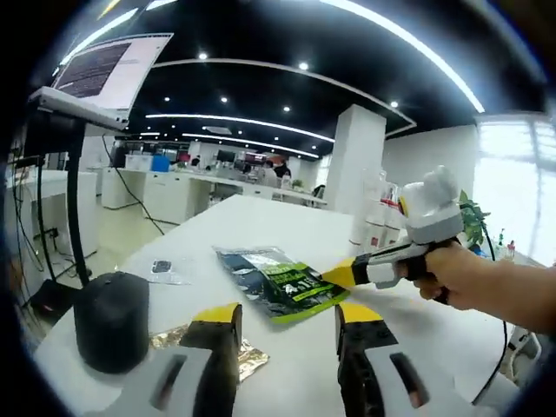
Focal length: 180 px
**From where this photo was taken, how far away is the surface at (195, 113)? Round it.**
Measured from the camera, the surface at (195, 113) is 3.9 m away.

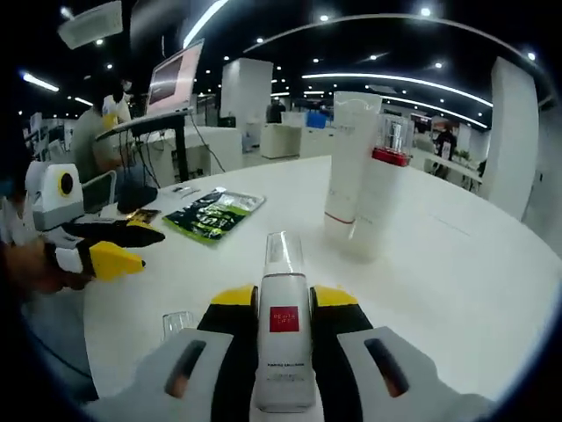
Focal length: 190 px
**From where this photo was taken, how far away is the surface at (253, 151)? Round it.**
Measured from the camera, the surface at (253, 151) is 4.2 m away.

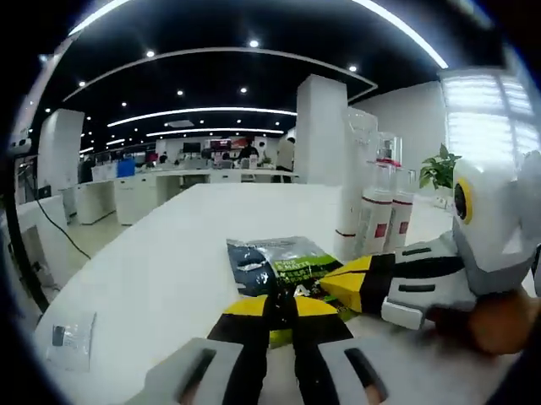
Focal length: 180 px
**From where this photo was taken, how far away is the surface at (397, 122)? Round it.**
Measured from the camera, the surface at (397, 122) is 2.0 m away.

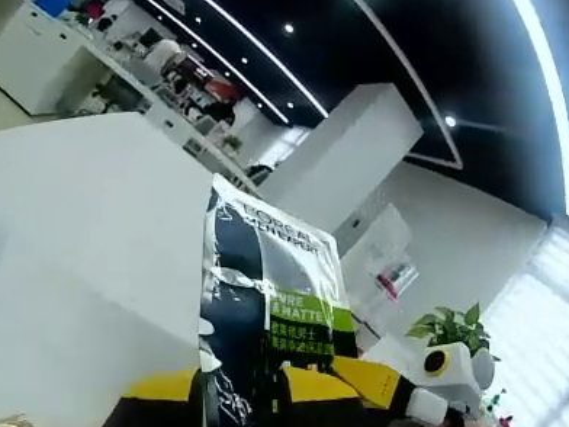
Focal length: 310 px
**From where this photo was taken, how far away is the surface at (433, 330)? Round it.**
Measured from the camera, the surface at (433, 330) is 1.1 m away.

